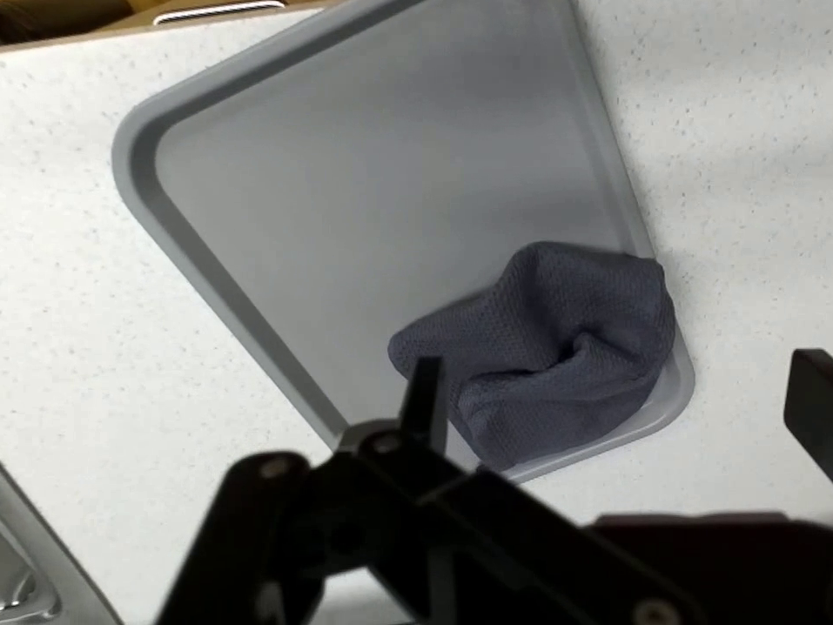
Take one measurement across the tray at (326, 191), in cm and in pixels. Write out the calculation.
Actual span: about 29.7 cm
Edges: (200, 292), (599, 92)
Span in the image = sqrt((599 - 200)^2 + (292 - 92)^2) = 446 px
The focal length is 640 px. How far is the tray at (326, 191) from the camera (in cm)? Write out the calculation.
Depth = focal length * actual span / span in the image = 640 * 29.7 / 446 = 42.6 cm
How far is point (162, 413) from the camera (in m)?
0.52
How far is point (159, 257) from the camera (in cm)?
43.9
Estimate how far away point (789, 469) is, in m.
0.62
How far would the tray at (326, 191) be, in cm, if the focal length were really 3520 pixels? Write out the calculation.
Depth = focal length * actual span / span in the image = 3520 * 29.7 / 446 = 234.4 cm
